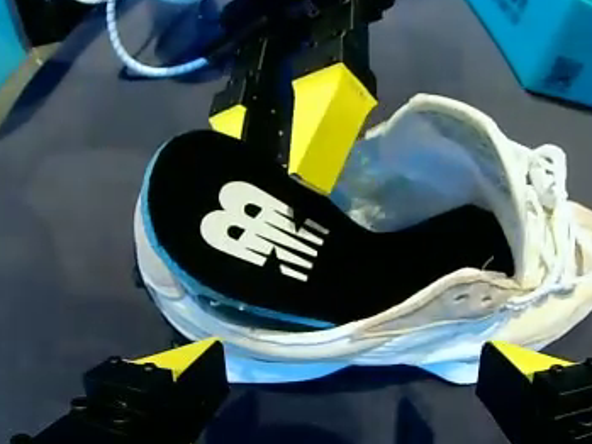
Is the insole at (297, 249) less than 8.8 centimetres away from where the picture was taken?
no

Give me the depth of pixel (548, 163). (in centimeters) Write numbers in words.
fifteen centimetres

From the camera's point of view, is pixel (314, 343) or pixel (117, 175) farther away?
pixel (117, 175)

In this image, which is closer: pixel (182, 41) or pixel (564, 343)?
pixel (564, 343)

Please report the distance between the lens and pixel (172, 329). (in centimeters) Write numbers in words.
twenty-one centimetres

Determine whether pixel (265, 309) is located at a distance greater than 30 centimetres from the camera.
no

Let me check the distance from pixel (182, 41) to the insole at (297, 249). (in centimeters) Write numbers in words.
thirty-seven centimetres

